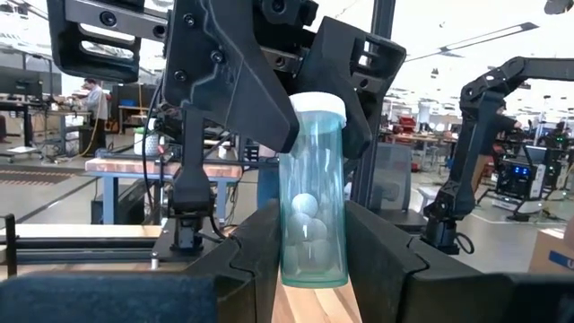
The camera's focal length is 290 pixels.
the pale blue-green medicine bottle located at (314, 249) maximum length (mm): 62
grip width for the pale blue-green medicine bottle located at (314, 249) (mm): 21
